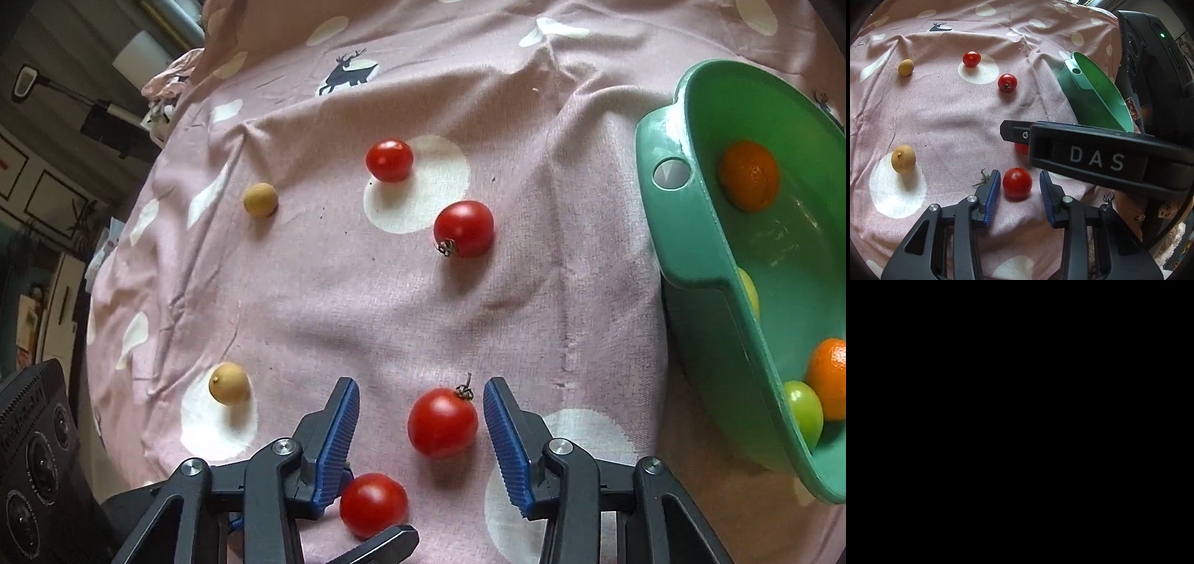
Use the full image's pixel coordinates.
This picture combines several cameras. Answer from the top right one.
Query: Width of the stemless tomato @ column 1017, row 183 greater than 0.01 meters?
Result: Yes
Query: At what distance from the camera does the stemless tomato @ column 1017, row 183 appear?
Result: About 4.4 inches
